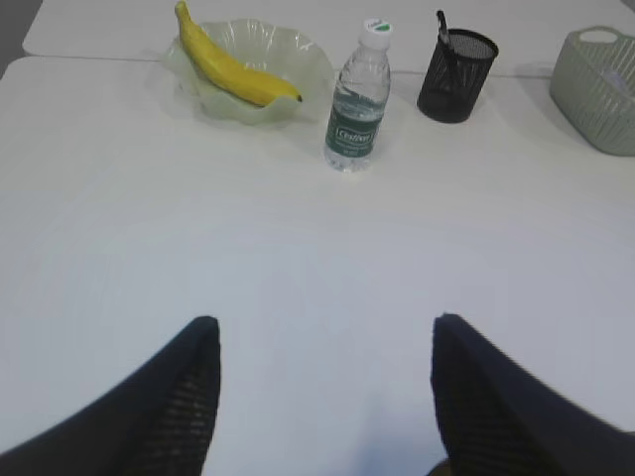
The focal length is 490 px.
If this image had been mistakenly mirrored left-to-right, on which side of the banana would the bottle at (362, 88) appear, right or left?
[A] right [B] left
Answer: B
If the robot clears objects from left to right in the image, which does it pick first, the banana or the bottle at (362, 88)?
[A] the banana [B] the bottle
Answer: A
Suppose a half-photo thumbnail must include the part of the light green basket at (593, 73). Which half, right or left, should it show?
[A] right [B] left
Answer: A
